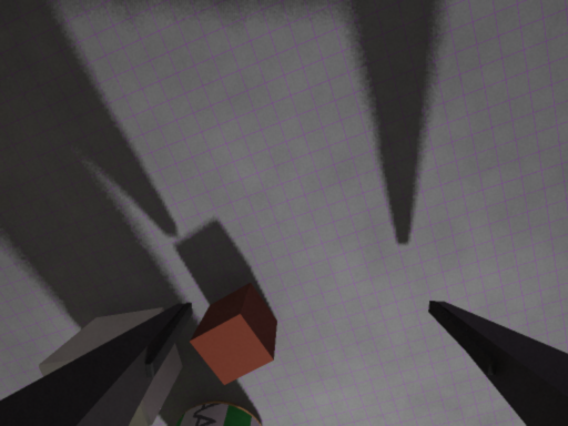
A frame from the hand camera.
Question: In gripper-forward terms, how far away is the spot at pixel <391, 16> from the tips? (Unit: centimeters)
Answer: about 1.7cm

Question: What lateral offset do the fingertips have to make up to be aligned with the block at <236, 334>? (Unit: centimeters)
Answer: left by 3.1cm

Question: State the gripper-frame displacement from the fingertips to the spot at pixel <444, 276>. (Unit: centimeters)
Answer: right by 6.7cm; up by 0.5cm; forward by 1.8cm

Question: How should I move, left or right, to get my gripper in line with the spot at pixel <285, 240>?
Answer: left

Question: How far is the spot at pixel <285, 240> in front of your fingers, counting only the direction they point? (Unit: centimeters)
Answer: about 1.9cm

